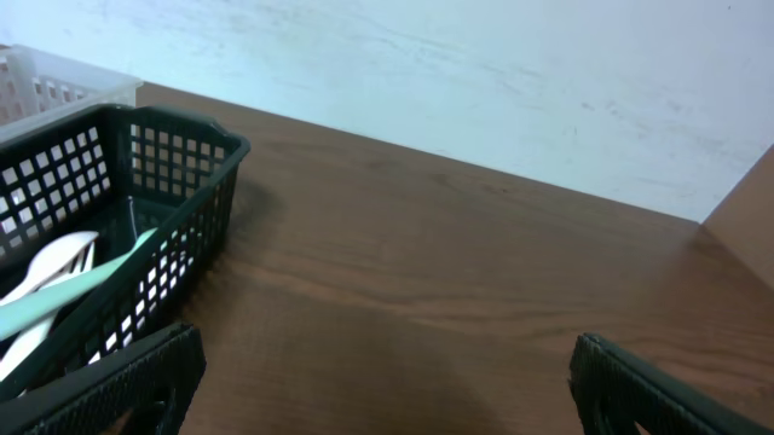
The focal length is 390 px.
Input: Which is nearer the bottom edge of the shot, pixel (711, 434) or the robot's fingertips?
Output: Pixel (711, 434) is nearer the bottom of the shot than the robot's fingertips.
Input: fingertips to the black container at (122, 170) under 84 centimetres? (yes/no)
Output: Yes
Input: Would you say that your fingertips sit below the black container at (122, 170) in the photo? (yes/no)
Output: Yes.
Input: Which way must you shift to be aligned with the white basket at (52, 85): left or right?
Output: Easy: left.
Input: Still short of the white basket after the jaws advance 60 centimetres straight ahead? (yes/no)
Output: No
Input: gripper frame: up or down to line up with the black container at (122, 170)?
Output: Shift down.
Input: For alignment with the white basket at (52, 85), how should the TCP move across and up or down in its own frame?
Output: The gripper should go 30.7 centimetres left and 3.2 centimetres up.
